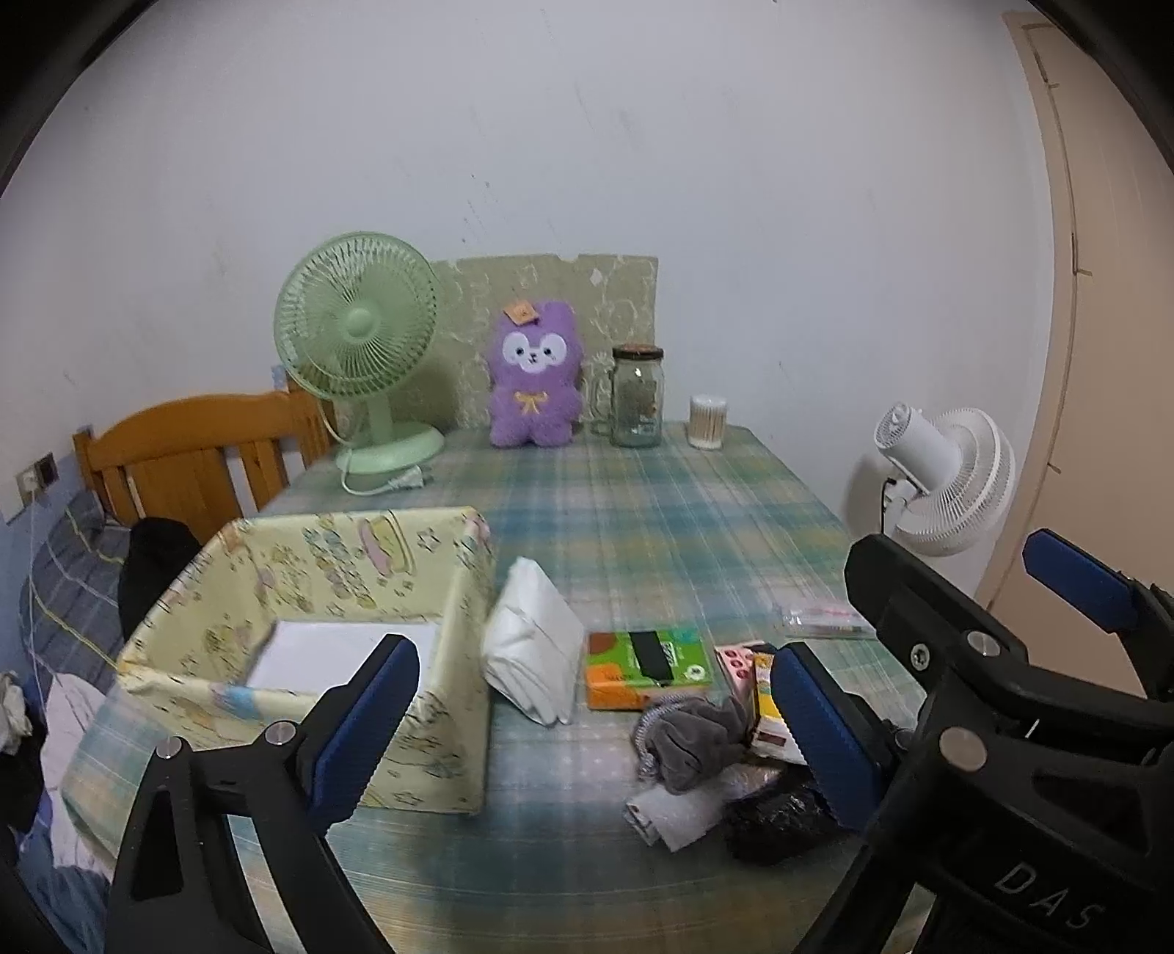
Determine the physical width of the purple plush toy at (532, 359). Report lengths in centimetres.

12.7 centimetres

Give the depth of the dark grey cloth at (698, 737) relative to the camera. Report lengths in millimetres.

187 millimetres

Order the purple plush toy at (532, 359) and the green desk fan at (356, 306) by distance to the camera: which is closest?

the green desk fan

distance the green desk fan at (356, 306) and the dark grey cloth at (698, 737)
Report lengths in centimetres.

53.6 centimetres

